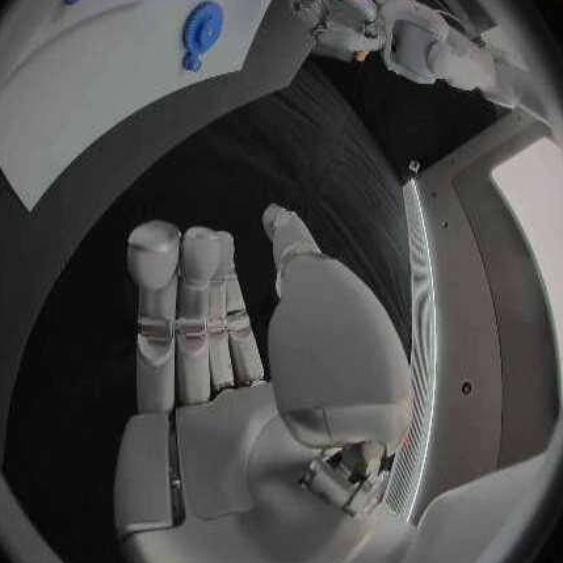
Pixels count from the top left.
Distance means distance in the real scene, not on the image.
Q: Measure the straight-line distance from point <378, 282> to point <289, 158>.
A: About 31.8 inches.
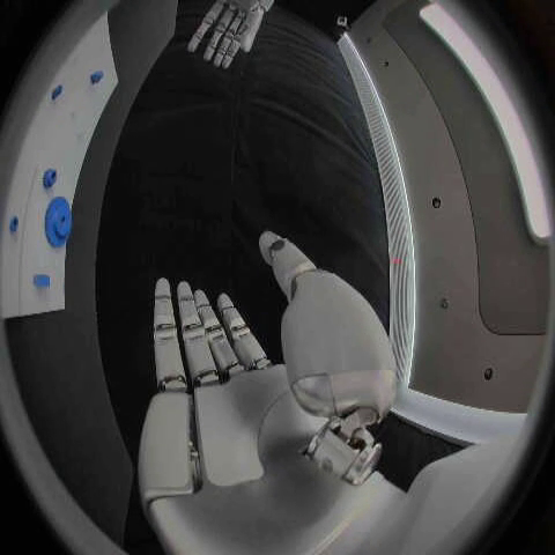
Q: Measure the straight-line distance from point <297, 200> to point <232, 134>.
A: About 15.8 inches.
